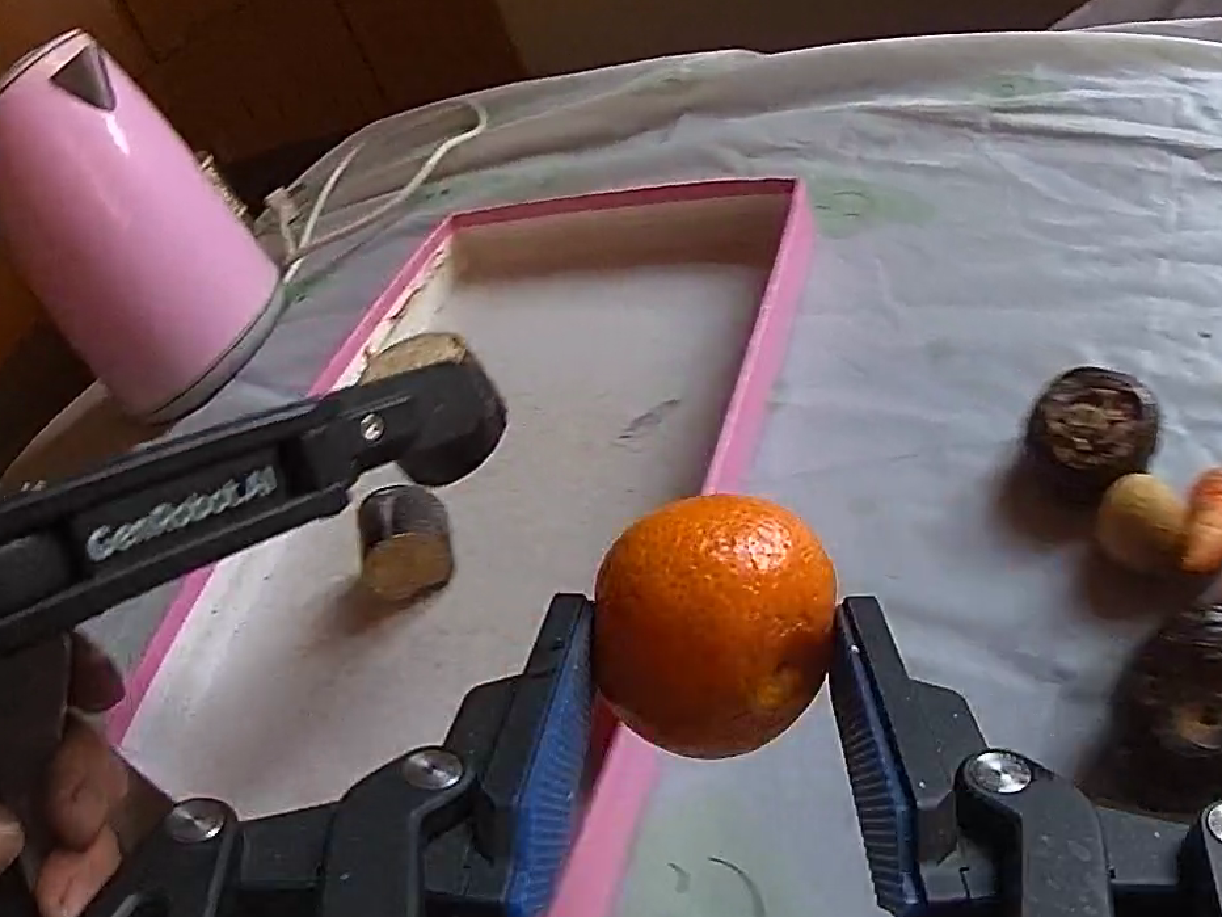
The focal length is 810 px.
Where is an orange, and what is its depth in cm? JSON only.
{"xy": [715, 605], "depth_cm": 10.9}
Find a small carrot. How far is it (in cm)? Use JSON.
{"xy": [1217, 513], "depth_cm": 17.6}
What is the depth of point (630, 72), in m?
0.54
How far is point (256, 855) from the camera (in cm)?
6.5
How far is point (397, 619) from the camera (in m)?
0.25
